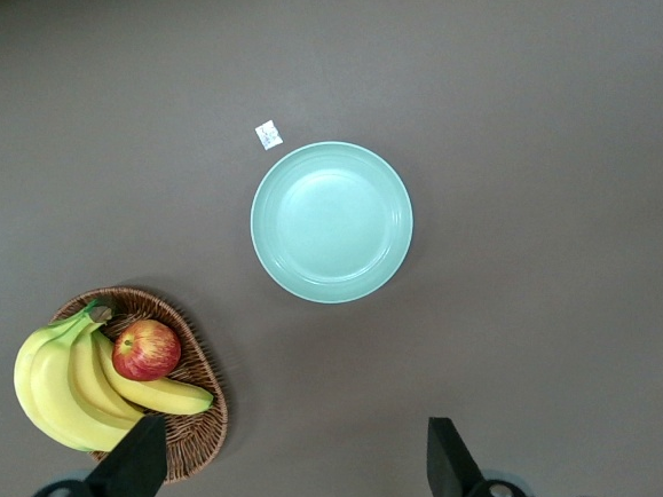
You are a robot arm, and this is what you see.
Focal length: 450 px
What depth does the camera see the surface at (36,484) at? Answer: Its depth is about 615 millimeters.
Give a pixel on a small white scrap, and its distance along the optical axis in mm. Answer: (269,135), 548 millimeters
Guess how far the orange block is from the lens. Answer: I don't see any orange block in this image.
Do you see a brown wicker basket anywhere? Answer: yes
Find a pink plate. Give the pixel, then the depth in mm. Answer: I can't spot any pink plate.
